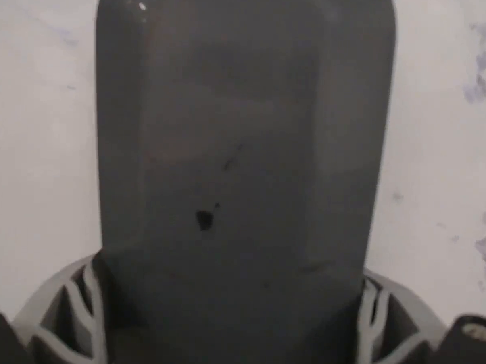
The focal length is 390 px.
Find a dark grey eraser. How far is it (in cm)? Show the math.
Position in the image: (242, 170)
Opposite edges: (98, 176), (378, 181)
Size in pixels = √((378 − 98)² + (181 − 176)²) = 280 px
Real size ≈ 5.9 cm
Depth = focal length × real size / size in pixels = 390 × 5.9 / 280 = 8.2 cm
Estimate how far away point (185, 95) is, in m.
0.074
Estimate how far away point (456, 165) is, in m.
0.093
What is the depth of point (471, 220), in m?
0.096
